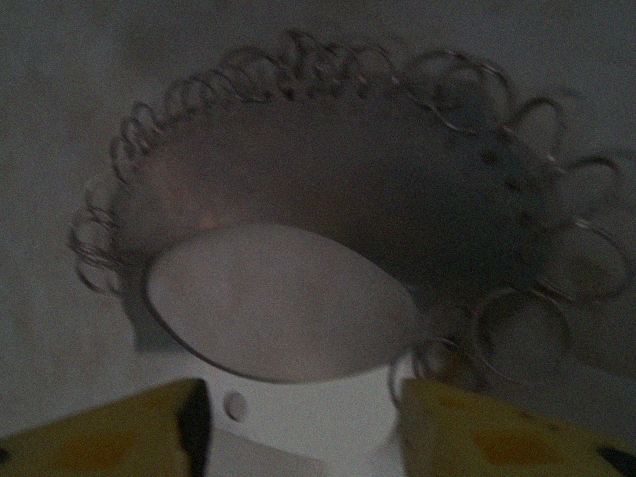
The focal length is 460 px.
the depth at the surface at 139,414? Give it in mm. 74 mm.
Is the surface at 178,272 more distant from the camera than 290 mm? No.
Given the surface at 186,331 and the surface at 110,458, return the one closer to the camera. The surface at 110,458.
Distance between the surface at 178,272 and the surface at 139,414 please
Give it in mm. 109 mm.
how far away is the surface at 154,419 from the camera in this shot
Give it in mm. 72 mm.
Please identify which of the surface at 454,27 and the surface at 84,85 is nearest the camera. The surface at 454,27.
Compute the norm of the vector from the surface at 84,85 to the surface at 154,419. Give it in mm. 232 mm.
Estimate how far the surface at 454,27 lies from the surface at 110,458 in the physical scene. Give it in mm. 143 mm.
